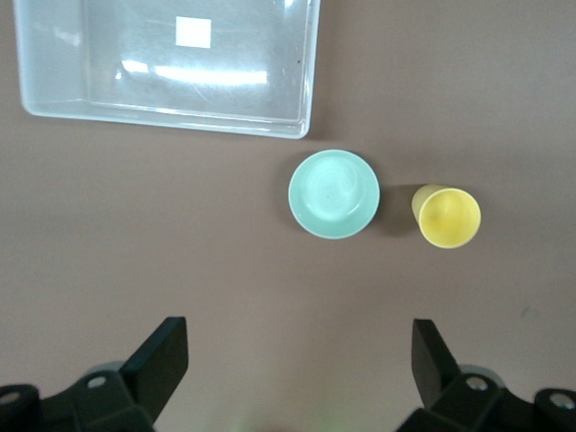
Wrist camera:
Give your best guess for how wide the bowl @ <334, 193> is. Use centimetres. Approximately 12.4 cm.
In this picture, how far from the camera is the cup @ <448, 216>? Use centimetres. Approximately 54.2 cm.
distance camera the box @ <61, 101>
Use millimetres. Approximately 484 mm.
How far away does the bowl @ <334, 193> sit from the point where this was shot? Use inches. Approximately 21.8 in.
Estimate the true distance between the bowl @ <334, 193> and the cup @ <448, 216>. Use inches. Approximately 6.4 in.
